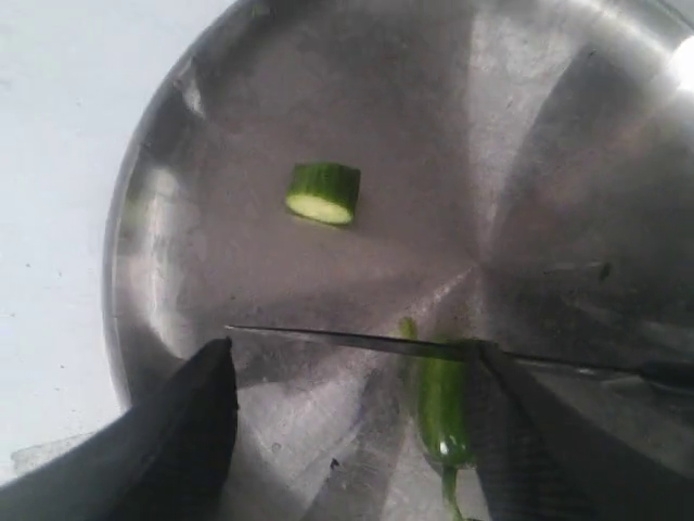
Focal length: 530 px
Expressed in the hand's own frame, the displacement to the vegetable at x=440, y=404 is 1.1 inches to the right, 1.2 inches down and 1.2 inches forward.
